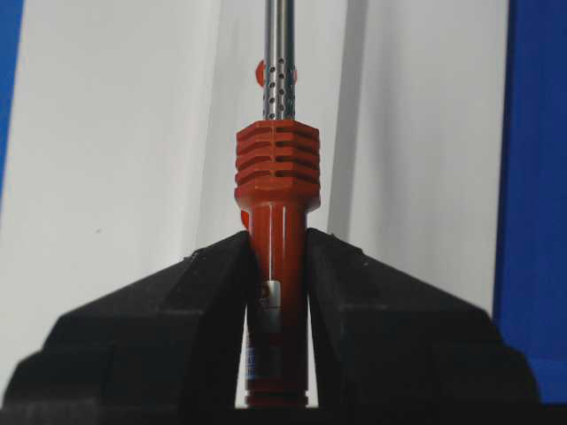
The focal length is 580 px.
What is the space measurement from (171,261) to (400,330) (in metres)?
0.191

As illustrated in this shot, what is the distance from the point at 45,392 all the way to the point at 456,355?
0.167ft

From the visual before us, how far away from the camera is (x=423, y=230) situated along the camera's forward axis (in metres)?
0.276

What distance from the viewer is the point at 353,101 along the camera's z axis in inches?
10.89

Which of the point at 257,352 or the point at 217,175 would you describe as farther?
the point at 217,175

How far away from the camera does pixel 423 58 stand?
0.930ft

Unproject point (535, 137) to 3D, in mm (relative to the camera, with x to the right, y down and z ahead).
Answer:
(129, -42, 291)

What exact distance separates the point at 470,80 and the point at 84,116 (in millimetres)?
186

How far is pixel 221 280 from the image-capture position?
0.105m

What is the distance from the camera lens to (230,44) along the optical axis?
254mm

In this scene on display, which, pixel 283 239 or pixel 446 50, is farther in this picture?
pixel 446 50

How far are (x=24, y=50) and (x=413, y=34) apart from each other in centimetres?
18.4

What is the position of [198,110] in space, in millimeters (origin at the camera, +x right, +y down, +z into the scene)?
(-37, -51, 264)

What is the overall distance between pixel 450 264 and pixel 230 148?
119 millimetres

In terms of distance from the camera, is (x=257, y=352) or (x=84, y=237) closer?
(x=257, y=352)

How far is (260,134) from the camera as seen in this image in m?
0.156

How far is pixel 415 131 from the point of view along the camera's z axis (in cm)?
28.0

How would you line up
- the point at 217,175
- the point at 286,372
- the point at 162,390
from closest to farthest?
1. the point at 162,390
2. the point at 286,372
3. the point at 217,175

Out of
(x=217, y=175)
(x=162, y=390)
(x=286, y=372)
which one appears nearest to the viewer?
(x=162, y=390)

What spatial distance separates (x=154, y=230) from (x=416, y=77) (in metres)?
0.146

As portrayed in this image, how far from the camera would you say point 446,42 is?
0.286 m

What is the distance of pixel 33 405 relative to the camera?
0.067 metres

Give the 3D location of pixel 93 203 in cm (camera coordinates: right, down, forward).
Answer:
(-8.3, -0.8, 25.8)
